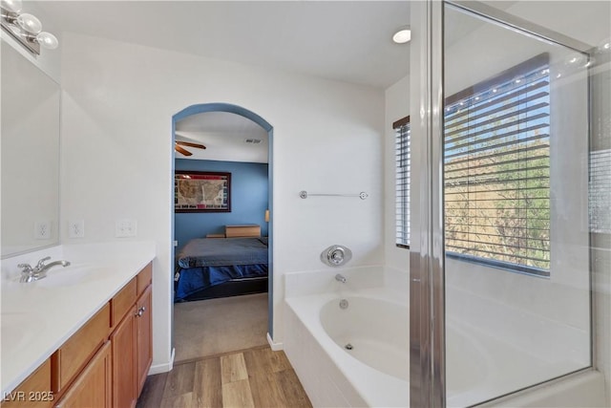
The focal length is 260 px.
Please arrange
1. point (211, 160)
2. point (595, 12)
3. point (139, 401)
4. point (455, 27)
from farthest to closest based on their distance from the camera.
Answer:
1. point (211, 160)
2. point (139, 401)
3. point (595, 12)
4. point (455, 27)

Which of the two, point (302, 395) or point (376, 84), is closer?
point (302, 395)

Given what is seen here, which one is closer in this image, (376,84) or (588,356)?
(588,356)

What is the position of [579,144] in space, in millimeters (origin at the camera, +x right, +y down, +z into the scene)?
(1232, -266, 1159)

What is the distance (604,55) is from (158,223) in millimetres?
2591

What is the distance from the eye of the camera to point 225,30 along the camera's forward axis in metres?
1.71

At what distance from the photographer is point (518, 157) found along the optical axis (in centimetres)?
122

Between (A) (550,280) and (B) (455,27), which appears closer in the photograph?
(B) (455,27)

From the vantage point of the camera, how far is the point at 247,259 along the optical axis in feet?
11.6

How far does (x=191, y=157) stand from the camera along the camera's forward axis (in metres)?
5.59

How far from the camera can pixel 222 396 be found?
167 centimetres

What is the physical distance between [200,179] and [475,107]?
18.3 feet

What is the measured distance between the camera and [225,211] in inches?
237

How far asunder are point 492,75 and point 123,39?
2.35 m

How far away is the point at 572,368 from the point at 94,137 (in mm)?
2921

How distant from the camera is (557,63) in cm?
121

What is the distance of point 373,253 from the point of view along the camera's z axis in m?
2.54

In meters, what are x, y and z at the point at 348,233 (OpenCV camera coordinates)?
(0.41, 0.28, 2.44)

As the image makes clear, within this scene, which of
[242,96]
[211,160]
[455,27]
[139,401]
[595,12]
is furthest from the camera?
[211,160]

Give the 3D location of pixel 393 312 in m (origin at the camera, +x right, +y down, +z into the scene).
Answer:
(0.72, 0.89, 2.10)

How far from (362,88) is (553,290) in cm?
209

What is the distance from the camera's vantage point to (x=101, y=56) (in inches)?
70.6

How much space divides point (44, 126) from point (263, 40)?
1479mm
